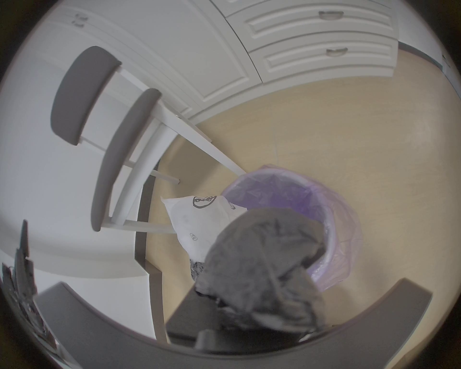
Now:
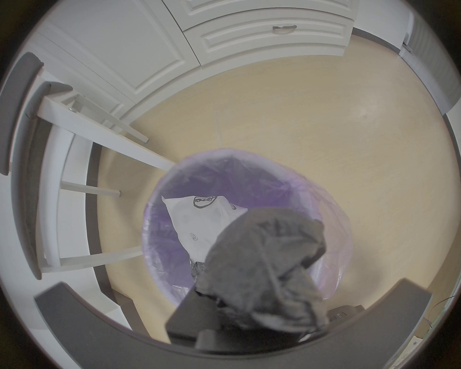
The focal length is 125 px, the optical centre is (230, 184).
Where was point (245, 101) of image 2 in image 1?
[301, 120]
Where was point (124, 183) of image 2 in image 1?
[184, 173]
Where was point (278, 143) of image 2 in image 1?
[325, 162]
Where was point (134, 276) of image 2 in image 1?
[172, 251]
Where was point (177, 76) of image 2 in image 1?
[241, 90]
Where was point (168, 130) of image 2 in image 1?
[231, 136]
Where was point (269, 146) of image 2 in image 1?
[317, 164]
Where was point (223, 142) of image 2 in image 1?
[278, 154]
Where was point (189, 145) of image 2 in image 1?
[248, 152]
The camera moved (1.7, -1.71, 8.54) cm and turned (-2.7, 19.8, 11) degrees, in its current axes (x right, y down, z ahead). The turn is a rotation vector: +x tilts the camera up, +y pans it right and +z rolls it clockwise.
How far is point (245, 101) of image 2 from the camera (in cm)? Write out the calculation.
Same point in image 1: (301, 120)
Lens distortion: too large to triangulate
Estimated depth ≈ 42.1 cm
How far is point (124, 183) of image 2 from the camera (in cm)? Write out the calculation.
Same point in image 1: (184, 173)
Lens distortion: too large to triangulate
Estimated depth ≈ 53.4 cm
